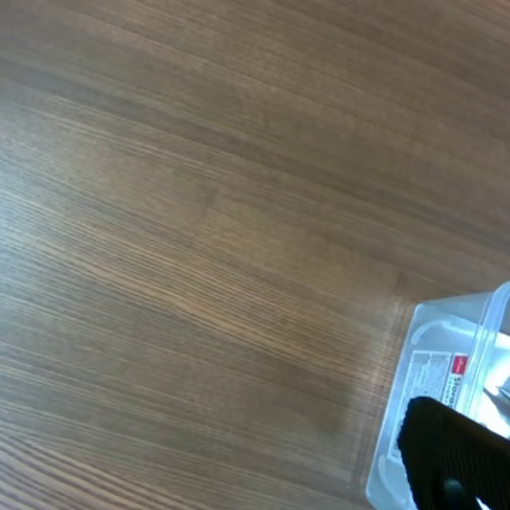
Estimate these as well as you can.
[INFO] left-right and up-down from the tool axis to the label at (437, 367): Right 0.167 m and down 0.129 m.
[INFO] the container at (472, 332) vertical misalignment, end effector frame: Down 0.094 m.
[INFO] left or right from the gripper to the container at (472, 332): Right.
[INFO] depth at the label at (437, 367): 0.306 m.
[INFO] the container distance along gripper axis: 0.163 m.
